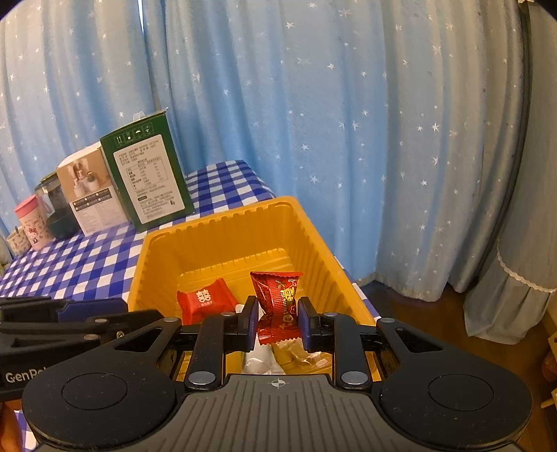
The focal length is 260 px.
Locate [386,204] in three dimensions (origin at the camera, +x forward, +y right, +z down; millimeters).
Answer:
(909, 406, -133)

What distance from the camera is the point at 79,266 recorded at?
39.8cm

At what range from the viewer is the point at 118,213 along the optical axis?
1.629 ft

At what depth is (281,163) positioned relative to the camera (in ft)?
2.532

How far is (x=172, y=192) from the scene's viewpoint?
445 mm

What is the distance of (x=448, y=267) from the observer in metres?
0.933

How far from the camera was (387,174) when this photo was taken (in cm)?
83.1

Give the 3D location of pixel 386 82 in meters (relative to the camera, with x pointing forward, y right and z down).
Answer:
(0.631, 0.330, -0.474)

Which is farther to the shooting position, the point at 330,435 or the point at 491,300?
the point at 491,300

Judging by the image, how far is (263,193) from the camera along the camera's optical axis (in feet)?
1.626

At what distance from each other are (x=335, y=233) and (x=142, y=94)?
30.48 inches

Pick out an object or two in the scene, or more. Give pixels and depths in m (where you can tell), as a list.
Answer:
- dark jar (59, 209): 0.490 m
- red snack packet (279, 296): 0.137 m
- pink cup (30, 223)

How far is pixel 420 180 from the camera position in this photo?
76.2cm

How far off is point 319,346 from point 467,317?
1.251 metres

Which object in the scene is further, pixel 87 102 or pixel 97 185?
pixel 87 102

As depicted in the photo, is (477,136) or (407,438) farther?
(477,136)

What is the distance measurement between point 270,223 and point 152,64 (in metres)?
0.602

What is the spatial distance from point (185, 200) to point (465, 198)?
0.885 m
